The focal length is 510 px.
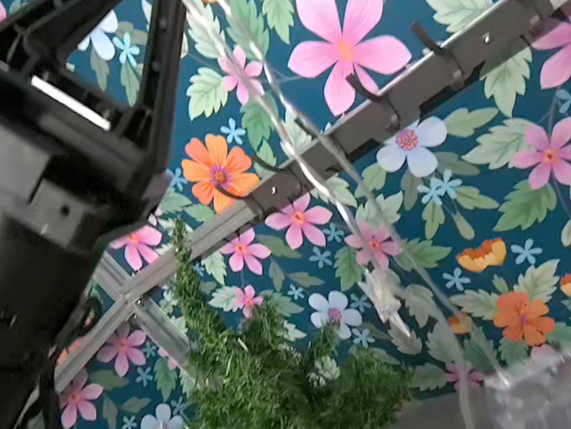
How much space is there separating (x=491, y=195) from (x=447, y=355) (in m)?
0.26

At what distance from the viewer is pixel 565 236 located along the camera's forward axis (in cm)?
57.5

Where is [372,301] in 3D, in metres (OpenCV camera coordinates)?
(0.130, 0.123, 0.740)

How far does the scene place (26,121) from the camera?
159mm

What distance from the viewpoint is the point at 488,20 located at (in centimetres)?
46.7

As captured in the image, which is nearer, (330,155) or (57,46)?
(57,46)

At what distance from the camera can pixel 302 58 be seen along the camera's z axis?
590 millimetres

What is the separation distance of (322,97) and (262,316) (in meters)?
0.25

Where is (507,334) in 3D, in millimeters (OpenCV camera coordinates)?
(301, 154, 673)

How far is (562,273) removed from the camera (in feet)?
1.96

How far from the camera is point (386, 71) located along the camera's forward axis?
22.10 inches

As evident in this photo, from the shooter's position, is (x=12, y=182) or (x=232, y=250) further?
(x=232, y=250)

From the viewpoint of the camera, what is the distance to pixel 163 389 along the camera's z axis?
94.7cm

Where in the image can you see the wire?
(329, 189)

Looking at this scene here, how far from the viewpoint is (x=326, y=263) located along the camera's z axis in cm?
73.9

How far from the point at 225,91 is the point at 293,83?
0.09m

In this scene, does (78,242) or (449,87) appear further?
(449,87)

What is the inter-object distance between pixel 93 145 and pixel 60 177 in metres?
0.01
